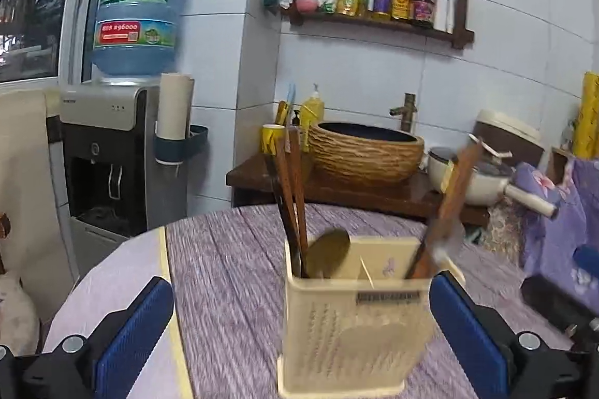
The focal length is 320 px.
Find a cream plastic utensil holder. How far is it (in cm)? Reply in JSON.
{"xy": [358, 329], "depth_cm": 22.6}
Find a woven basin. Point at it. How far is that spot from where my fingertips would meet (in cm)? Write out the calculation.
Where the fingertips would meet: pixel (300, 268), depth ≈ 13.1 cm
Woven basin: pixel (361, 154), depth ≈ 86.7 cm
Forward = object depth − fingertip depth = 86.7 − 13.1 = 73.6 cm
Right of the fingertips ≈ 16.9 cm
Down from the fingertips ≈ -12.2 cm
Distance = √(forward² + right² + down²) = √(73.6² + 16.9² + (-12.2)²) = 76.5 cm
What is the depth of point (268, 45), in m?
1.097
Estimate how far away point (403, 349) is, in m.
0.245
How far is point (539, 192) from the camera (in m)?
0.717
